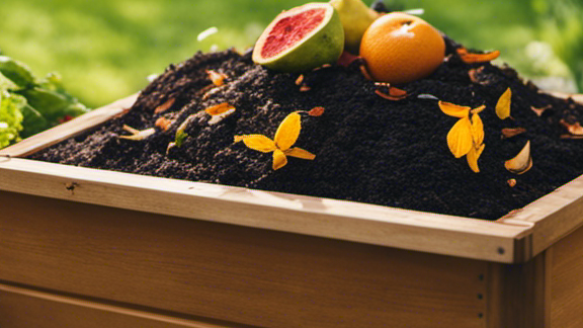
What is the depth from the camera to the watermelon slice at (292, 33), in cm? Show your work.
Edge pixels: (255, 43), (344, 43)
True span across the view ~ 18.8 cm
Span in pixels = 344 - 255 = 89 px
Focal length ~ 1270 px
Depth = focal length * true span / span in pixels = 1270 * 18.8 / 89 = 268.3 cm
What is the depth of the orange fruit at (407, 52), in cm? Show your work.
Edge pixels: (359, 48), (445, 48)
True span across the view ~ 18.0 cm
Span in pixels = 445 - 359 = 86 px
Depth = focal length * true span / span in pixels = 1270 * 18.0 / 86 = 265.8 cm
